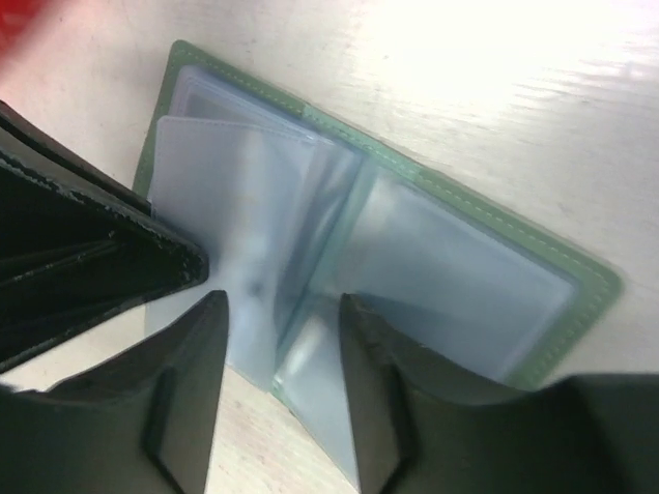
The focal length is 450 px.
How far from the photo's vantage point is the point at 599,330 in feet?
0.408

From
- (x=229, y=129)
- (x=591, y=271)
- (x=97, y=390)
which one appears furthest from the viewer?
(x=229, y=129)

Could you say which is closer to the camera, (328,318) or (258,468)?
(328,318)

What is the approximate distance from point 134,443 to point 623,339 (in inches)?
4.77

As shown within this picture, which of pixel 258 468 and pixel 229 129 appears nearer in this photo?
pixel 229 129

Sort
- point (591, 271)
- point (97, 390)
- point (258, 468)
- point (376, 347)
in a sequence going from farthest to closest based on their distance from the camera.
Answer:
point (258, 468), point (591, 271), point (376, 347), point (97, 390)

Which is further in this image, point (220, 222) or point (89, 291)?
point (220, 222)

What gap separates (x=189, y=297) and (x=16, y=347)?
0.223ft

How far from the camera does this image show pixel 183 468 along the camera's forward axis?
0.080 meters

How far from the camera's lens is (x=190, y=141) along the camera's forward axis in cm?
15.1

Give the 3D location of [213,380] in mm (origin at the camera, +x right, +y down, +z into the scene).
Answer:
(-30, 34, 113)

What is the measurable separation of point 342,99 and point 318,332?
8.0 cm

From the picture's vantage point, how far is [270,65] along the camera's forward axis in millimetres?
149

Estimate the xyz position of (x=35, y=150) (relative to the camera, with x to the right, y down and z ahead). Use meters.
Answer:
(-0.079, -0.026, 0.114)

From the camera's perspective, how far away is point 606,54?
0.110 m

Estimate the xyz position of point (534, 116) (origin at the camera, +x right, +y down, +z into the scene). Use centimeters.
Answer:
(5.2, -3.4, 12.0)

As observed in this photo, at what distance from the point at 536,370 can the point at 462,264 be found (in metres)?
0.036

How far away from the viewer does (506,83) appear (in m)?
0.120

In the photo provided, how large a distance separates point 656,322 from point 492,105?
6.8cm

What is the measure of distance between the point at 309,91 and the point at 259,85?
0.064 feet

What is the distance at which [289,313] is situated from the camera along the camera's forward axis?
0.534ft

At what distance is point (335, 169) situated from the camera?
0.476 ft

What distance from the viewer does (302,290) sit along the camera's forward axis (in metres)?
0.160
